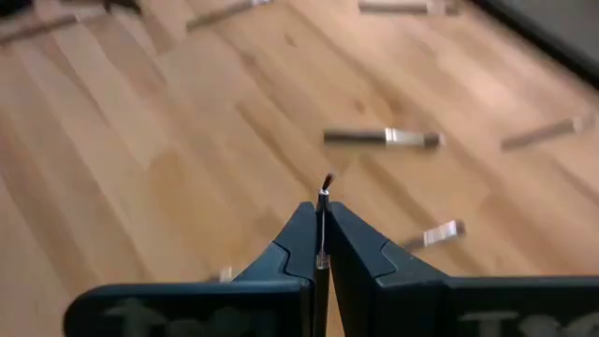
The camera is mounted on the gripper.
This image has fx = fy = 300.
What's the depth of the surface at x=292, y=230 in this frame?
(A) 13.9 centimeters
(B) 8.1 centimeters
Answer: (B)
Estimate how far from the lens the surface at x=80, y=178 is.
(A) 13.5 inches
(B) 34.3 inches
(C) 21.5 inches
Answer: (A)
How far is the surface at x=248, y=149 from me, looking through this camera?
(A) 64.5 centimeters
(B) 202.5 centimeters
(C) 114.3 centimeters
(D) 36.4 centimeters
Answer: (D)
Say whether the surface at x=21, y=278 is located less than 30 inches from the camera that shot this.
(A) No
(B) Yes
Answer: (B)
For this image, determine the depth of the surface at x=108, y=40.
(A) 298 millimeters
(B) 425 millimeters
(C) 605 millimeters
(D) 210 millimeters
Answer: (B)
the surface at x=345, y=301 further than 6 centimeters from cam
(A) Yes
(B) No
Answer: (A)
